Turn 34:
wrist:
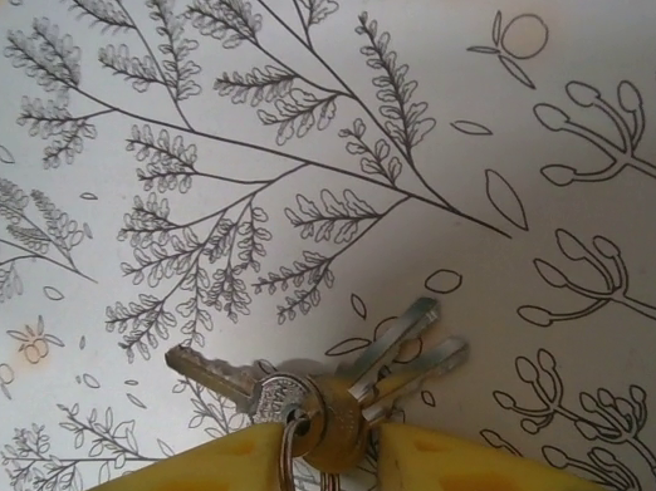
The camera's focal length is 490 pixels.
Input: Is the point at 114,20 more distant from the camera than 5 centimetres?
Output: yes
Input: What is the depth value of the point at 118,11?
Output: roughly 10.6 centimetres
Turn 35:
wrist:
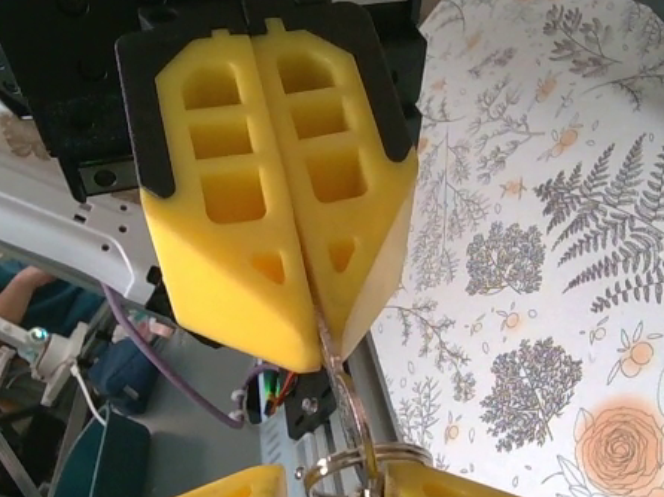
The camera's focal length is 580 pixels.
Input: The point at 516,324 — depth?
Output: roughly 32.7 centimetres
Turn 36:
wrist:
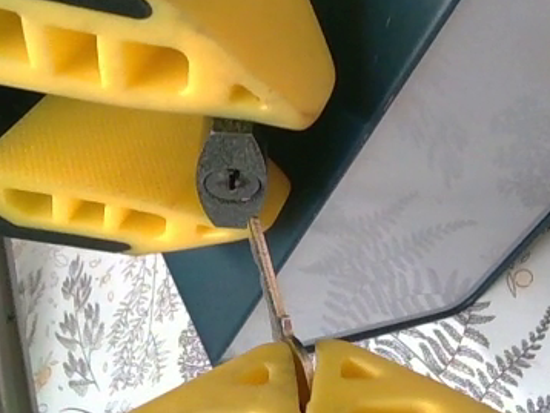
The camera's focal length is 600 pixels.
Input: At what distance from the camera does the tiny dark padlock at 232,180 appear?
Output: roughly 11.5 centimetres
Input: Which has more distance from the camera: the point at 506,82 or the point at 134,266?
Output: the point at 134,266
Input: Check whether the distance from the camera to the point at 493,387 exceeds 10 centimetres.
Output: yes
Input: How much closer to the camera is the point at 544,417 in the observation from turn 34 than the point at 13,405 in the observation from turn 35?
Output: 355.1 centimetres
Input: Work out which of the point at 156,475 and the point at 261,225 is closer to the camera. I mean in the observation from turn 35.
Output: the point at 261,225
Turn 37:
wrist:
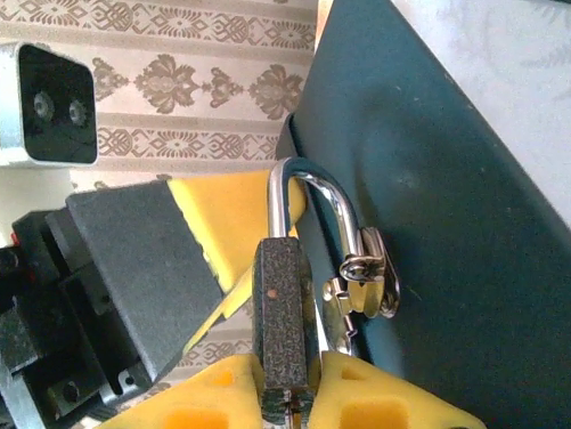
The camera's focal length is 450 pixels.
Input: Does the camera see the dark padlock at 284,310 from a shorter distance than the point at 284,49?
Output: yes
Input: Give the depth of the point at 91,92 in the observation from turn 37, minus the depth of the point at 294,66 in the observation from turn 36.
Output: 8.5 centimetres
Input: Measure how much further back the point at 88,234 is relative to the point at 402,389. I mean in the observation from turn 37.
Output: roughly 5.1 centimetres
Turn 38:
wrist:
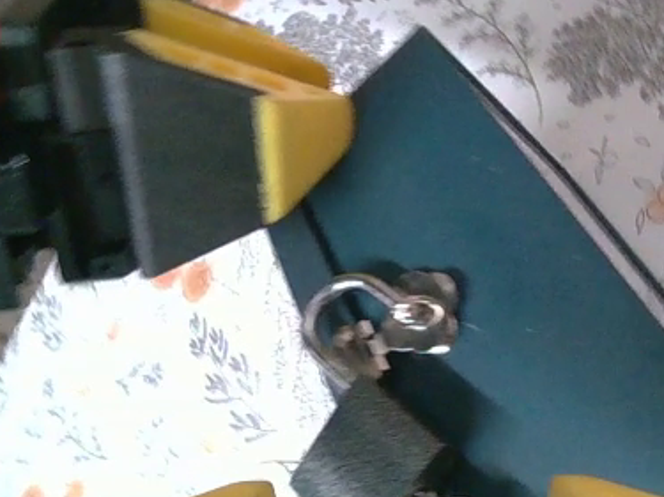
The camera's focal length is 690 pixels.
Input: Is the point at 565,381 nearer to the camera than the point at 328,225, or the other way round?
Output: the point at 565,381
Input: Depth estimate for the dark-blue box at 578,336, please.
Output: roughly 14.3 centimetres
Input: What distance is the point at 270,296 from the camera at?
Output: roughly 40.0 centimetres
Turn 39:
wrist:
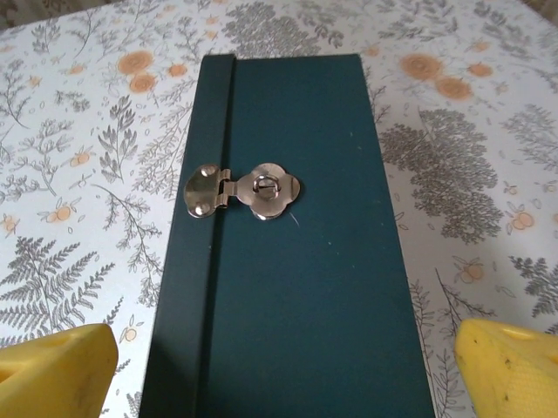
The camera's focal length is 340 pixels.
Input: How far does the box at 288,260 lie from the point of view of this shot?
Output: roughly 10.8 centimetres
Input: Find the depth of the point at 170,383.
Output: roughly 9.0 centimetres
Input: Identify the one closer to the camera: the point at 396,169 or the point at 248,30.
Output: the point at 396,169
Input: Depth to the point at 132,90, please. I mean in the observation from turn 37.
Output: roughly 51.5 centimetres
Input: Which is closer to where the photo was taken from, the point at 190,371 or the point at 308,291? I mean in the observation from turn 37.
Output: the point at 308,291
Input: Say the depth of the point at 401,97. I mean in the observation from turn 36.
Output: roughly 12.0 centimetres
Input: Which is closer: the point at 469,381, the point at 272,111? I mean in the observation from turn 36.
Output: the point at 272,111
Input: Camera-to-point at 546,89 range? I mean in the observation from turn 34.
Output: roughly 7.7 centimetres
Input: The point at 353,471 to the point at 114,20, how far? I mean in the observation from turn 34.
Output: roughly 10.7 centimetres
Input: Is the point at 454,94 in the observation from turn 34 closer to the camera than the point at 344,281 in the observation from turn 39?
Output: yes
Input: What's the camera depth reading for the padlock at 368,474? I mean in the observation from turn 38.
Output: roughly 14.8 centimetres
